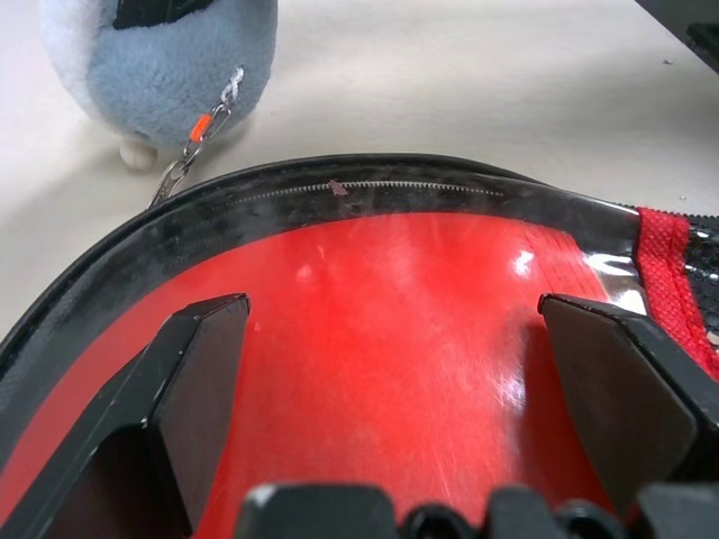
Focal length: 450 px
farther from camera: the spot at pixel (362, 346) than the spot at pixel (452, 64)?
(A) No
(B) Yes
(A) No
How far off is the spot at pixel (362, 346) from the spot at pixel (452, 64)?
(A) 18.3 cm
(B) 26.6 cm
(A) 18.3 cm
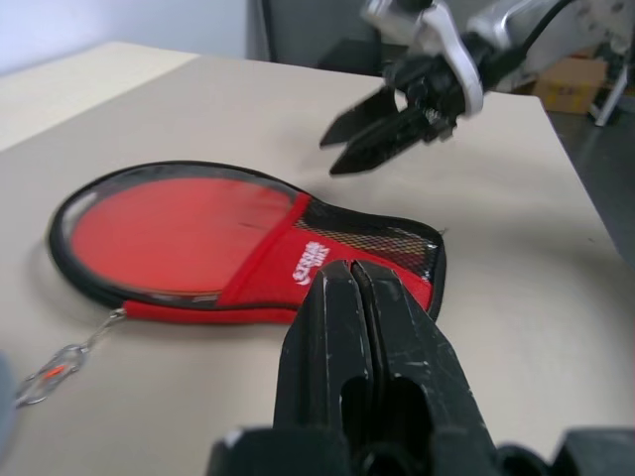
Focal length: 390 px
farther from camera: the spot at pixel (215, 358) than the spot at pixel (283, 247)?
(A) Yes
(B) No
(B) No
How far off is the spot at pixel (283, 247) from the spot at pixel (73, 256)?
(A) 13.9 cm
(B) 9.8 cm
(A) 13.9 cm
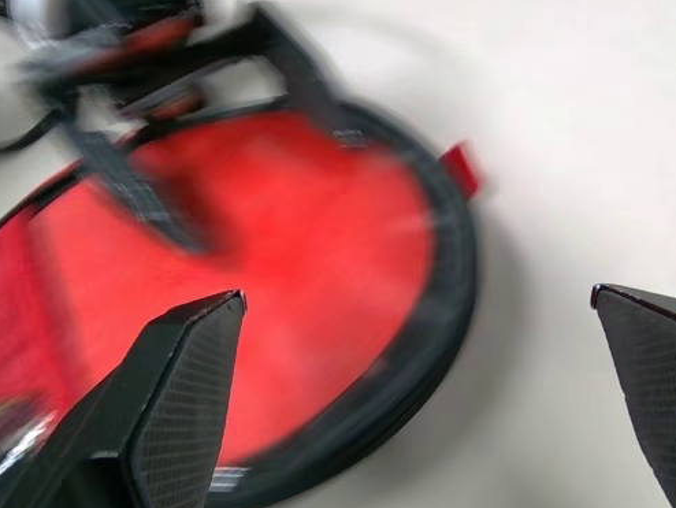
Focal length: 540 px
farther from camera: the spot at pixel (49, 206) than the spot at pixel (169, 2)?
(A) No
(B) Yes
(B) Yes
How far off is the spot at pixel (169, 2) from the spot at pixel (32, 321)?
(A) 18.8 cm
(B) 8.5 cm
(C) 5.7 cm
(D) 12.6 cm
(D) 12.6 cm
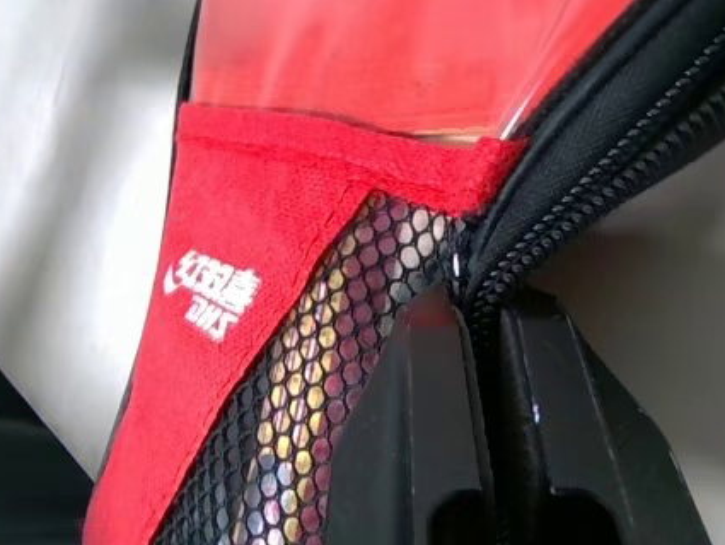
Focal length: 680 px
farther from camera: the spot at pixel (186, 468) than the spot at pixel (649, 147)?
(A) No
(B) Yes
(B) Yes
How far off is the spot at pixel (575, 339) from the spot at pixel (649, 147)?
(A) 2.2 cm
(B) 1.2 cm
(A) 2.2 cm
